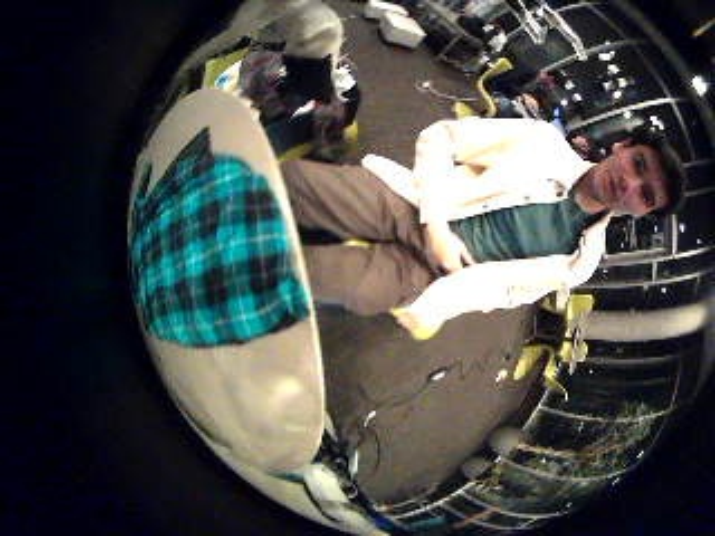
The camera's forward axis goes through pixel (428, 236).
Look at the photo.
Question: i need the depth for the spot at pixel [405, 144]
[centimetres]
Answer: 119.1

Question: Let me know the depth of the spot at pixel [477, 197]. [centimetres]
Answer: 40.5

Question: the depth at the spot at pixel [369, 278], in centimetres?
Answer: 37.1

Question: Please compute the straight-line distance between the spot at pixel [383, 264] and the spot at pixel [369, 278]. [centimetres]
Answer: 4.9

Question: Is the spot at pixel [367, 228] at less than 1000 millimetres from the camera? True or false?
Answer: true

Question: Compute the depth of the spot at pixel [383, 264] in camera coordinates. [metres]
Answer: 0.404

